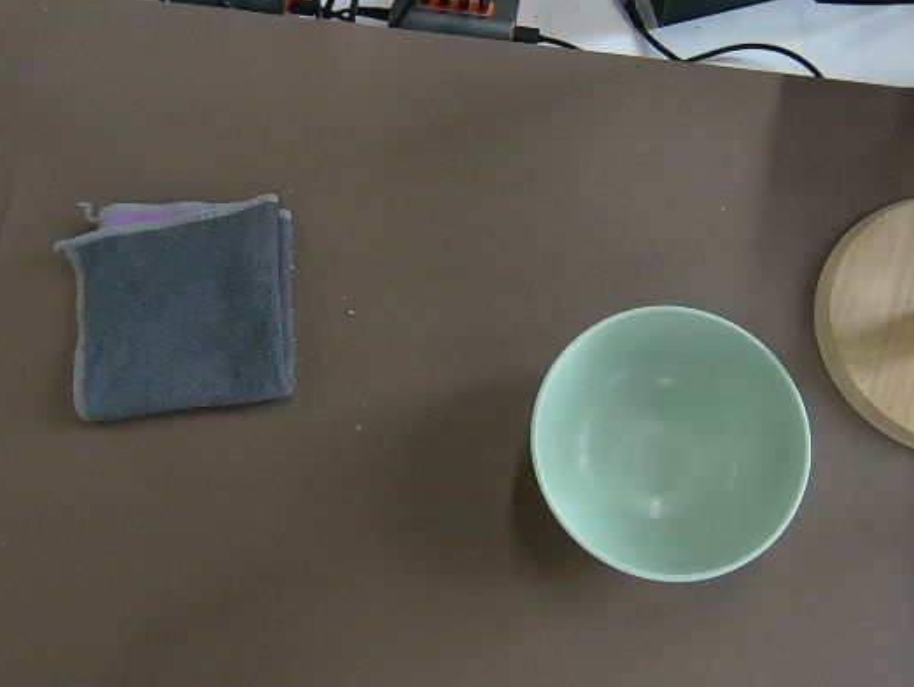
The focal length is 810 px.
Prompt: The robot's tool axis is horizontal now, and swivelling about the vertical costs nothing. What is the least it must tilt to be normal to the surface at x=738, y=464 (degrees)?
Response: 42

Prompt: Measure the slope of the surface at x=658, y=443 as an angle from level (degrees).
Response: 6

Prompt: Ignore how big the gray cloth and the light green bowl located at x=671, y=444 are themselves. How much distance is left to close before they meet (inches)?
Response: 5.6

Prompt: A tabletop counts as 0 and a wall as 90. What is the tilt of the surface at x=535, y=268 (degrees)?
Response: 0

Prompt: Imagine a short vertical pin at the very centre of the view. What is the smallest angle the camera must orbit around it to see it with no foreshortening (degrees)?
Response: 75

